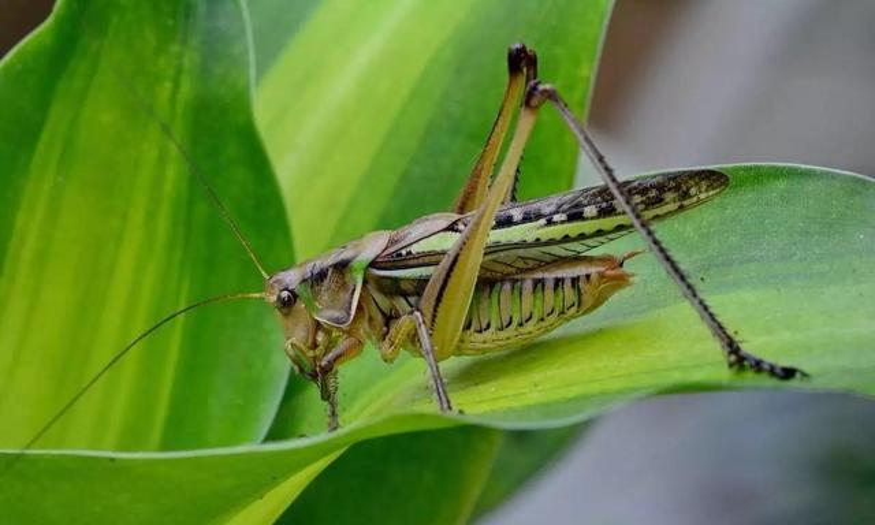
<question>I want to know how far the katydid is from the camera. I need it in centimeters. Round it.</question>
<answer>12 cm.</answer>
